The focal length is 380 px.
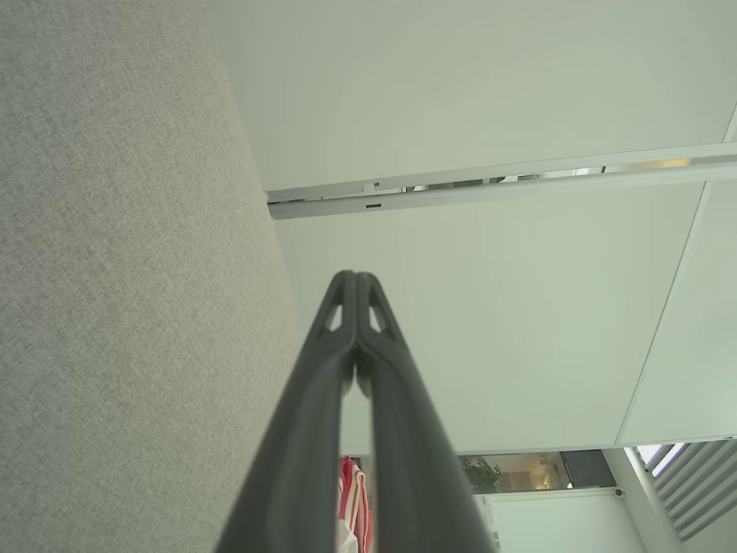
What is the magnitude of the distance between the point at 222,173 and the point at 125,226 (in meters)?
0.137

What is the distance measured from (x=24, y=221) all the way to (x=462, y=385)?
118.6 centimetres

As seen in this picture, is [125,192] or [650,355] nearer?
[125,192]

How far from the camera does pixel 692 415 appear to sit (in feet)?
3.949

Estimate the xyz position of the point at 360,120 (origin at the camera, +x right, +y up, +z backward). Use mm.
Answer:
(-16, 320, -754)

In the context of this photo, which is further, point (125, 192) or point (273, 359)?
point (273, 359)

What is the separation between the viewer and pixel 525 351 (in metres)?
1.096

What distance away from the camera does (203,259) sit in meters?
0.283

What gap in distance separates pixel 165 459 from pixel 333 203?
0.699 m

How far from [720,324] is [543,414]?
535 millimetres

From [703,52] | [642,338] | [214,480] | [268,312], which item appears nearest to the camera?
[214,480]

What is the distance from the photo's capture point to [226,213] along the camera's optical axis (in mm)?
325

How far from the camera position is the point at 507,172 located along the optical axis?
2.617 ft

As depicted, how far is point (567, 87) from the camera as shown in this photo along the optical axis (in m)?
0.700

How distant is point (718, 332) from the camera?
1.013 meters

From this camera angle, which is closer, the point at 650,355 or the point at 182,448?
the point at 182,448

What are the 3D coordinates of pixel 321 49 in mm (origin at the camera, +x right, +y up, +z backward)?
(-88, 428, -677)

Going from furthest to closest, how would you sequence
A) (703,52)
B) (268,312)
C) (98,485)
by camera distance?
1. (703,52)
2. (268,312)
3. (98,485)

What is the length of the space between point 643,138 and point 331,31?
64.1cm

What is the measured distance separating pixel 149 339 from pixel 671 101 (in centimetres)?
93.0

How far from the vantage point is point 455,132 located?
0.762m

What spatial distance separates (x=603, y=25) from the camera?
64.0cm

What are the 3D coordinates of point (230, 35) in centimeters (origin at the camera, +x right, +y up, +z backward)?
(-25.7, 45.3, -65.9)
